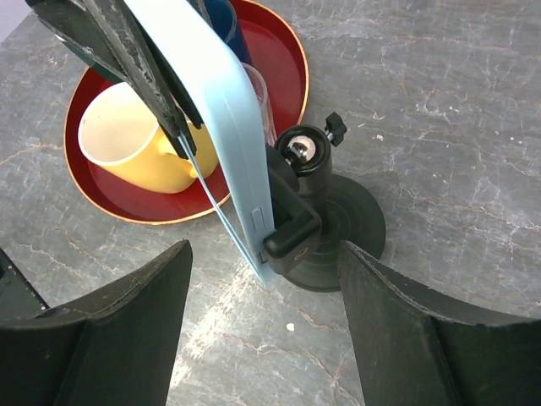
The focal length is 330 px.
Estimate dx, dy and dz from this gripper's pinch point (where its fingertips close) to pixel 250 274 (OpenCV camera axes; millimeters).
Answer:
(-16, 47, 170)

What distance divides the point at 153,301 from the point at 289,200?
0.194 feet

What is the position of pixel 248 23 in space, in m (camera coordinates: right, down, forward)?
(-0.025, -0.228, 0.415)

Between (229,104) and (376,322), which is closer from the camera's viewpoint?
(229,104)

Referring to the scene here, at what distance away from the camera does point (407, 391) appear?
3.01 inches

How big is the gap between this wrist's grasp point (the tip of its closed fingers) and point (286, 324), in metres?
0.173

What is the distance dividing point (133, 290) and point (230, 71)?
0.065 meters

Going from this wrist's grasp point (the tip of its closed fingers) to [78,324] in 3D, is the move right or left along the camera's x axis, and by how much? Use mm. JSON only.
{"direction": "left", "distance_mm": 35}

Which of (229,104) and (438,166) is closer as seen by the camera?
(229,104)

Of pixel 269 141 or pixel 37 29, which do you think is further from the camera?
pixel 37 29

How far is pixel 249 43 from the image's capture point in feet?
1.339

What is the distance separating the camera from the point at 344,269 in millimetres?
137

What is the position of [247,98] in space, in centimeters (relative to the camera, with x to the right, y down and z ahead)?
(-0.4, -2.1, 6.7)

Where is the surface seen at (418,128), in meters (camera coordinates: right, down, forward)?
(0.149, -0.075, 0.327)

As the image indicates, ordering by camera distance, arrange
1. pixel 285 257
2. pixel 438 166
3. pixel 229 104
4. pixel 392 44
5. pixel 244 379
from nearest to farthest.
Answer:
pixel 229 104 → pixel 285 257 → pixel 244 379 → pixel 438 166 → pixel 392 44

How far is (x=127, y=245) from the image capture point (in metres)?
0.361

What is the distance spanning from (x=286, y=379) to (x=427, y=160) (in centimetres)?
23.8

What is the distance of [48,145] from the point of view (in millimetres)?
438

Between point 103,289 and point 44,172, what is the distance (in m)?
0.415

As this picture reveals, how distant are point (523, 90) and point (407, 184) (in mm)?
146

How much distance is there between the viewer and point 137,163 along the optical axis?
0.273 metres

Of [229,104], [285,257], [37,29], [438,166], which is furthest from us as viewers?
[37,29]

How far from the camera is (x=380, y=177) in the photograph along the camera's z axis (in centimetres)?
32.0

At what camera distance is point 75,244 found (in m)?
0.377

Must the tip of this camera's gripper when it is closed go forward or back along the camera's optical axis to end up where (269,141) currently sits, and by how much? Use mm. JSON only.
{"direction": "forward", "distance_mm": 158}

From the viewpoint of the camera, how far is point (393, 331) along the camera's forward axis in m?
0.084

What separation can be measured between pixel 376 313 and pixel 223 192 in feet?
0.848
